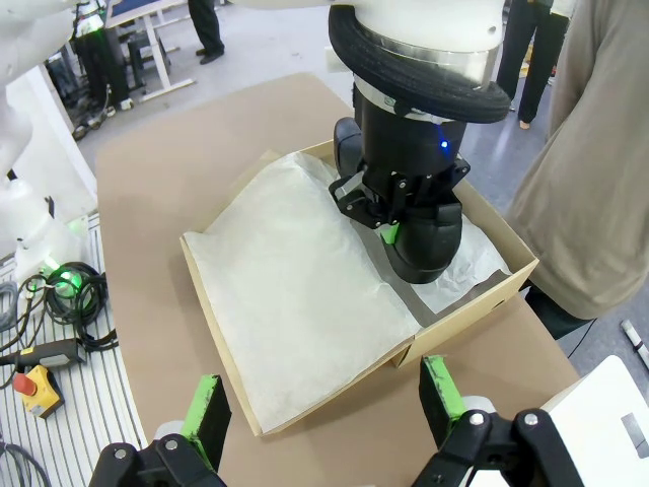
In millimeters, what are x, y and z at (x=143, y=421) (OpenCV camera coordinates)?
(-253, 240, 456)

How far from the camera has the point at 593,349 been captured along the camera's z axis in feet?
3.640

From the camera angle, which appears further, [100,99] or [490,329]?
[100,99]

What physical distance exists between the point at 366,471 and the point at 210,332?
11.52 inches

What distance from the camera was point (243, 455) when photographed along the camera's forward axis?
419 mm

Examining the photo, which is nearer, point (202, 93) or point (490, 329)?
point (490, 329)

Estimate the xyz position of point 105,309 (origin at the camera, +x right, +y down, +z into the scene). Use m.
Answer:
(-0.445, 0.115, 0.681)

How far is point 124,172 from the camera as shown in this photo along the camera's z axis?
78.0cm

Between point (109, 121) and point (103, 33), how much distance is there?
705 millimetres

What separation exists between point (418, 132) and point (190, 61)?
3.169 metres

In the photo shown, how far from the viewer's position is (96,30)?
1.819 m

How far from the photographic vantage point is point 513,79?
171.7 centimetres

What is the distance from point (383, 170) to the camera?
0.875ft

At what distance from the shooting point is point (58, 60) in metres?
2.129

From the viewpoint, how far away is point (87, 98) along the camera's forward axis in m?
2.415

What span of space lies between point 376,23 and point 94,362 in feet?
2.448

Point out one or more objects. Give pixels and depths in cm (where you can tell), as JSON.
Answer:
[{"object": "box", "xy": [222, 347]}, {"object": "shoe", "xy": [426, 238], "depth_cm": 32.8}]

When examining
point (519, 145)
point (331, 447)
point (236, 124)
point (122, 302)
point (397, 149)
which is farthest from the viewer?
point (519, 145)
